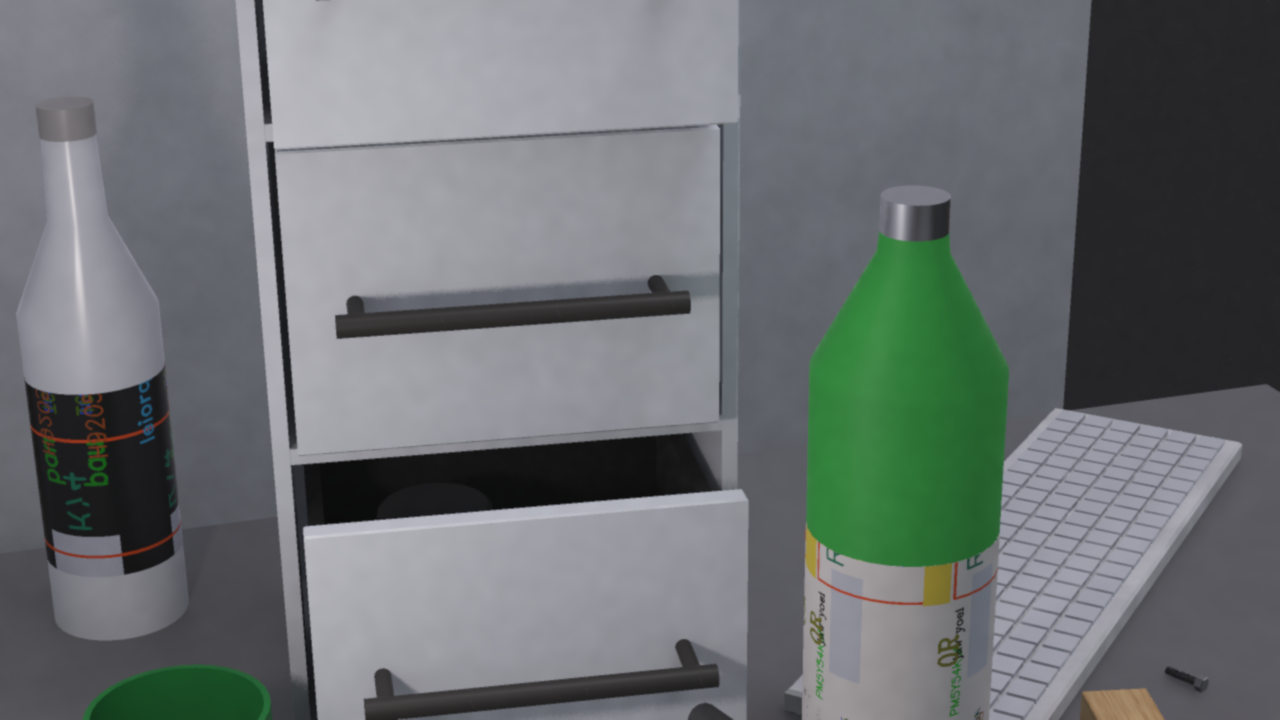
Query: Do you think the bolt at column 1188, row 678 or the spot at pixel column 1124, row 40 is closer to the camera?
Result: bolt at column 1188, row 678
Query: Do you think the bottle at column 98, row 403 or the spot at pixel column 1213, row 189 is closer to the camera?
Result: bottle at column 98, row 403
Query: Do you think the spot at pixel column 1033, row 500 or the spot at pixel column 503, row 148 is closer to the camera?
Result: spot at pixel column 503, row 148
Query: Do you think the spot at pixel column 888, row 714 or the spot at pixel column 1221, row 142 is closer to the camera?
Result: spot at pixel column 888, row 714
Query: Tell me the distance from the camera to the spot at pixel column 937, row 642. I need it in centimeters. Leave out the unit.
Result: 92.4
